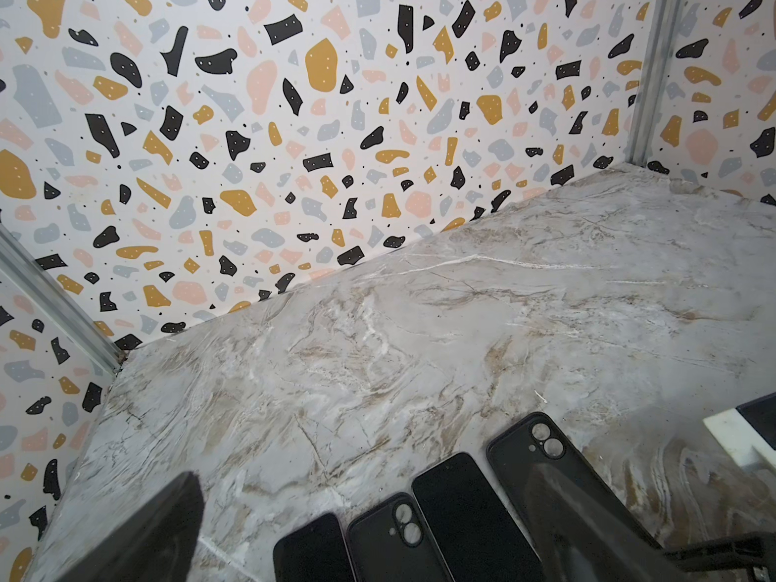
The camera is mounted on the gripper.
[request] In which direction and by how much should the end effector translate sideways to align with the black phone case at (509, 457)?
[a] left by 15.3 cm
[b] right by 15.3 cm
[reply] b
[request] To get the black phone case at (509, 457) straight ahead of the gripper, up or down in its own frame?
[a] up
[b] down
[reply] b
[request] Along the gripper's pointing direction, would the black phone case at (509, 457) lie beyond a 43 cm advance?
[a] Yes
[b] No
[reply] b
